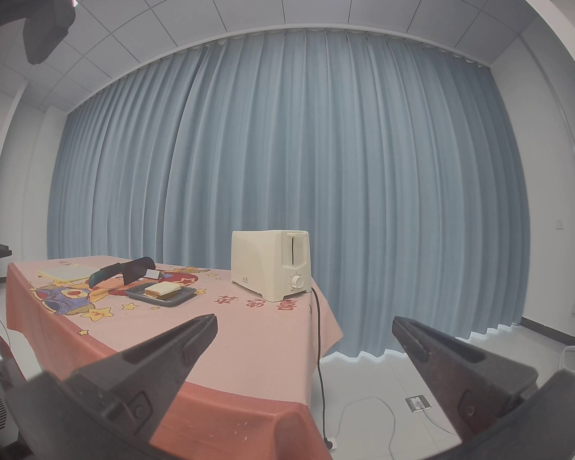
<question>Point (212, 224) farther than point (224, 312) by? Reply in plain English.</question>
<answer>That's about 942 millimeters.</answer>
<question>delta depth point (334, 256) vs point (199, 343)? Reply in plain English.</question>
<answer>Looks like 1116 millimeters.</answer>
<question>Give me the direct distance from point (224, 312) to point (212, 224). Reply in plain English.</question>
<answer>They're about 1043 millimeters apart.</answer>
